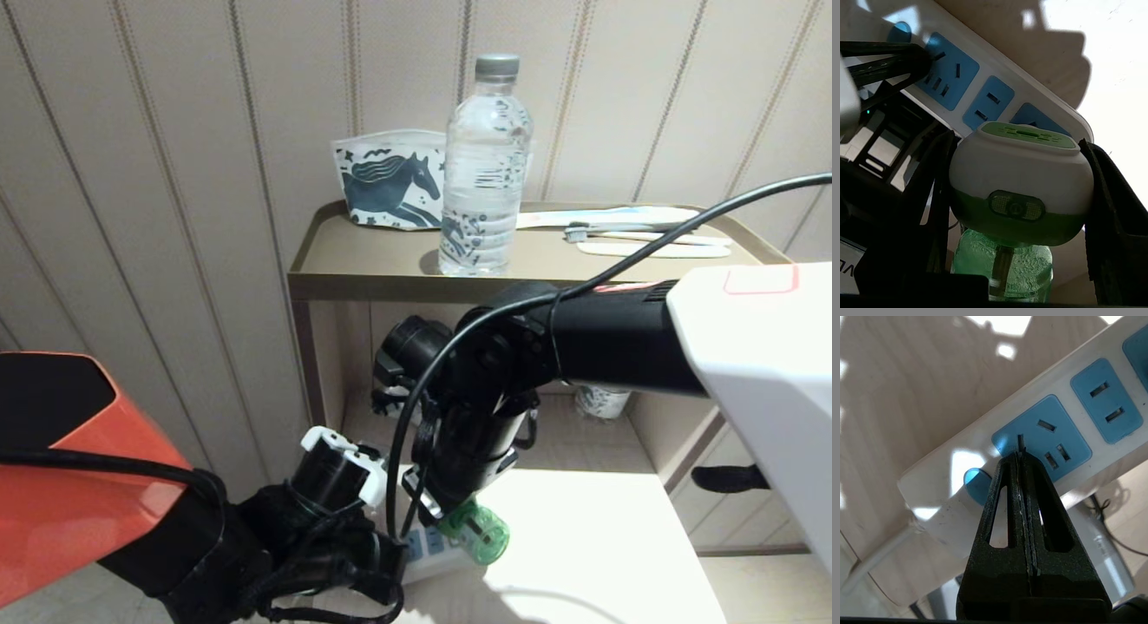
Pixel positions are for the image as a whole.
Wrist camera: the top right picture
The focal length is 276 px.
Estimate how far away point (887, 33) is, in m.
0.21
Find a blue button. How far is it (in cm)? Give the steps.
Location: (901, 29)
Opposite edges: (889, 31), (911, 32)
Apparent span = sqrt((911 - 889)^2 + (32 - 31)^2) = 22 px
Physical span: about 1.7 cm
Depth = focal length * physical span / apparent span = 276 * 1.7 / 22 = 21.3 cm
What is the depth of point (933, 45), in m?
0.21
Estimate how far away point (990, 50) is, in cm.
20.7
